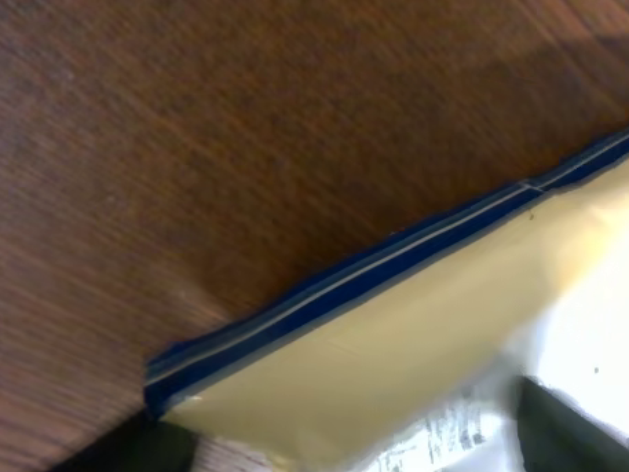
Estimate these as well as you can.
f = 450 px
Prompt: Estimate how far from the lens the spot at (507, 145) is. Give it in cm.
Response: Around 10 cm.

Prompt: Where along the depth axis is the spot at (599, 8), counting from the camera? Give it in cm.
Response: Somewhere near 9 cm.

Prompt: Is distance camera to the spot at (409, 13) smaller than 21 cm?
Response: Yes.

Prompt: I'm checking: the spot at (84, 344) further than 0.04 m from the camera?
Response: Yes.

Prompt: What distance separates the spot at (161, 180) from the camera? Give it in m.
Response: Estimated at 0.09 m.

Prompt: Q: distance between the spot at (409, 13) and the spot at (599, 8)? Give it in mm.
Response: That's roughly 43 mm.

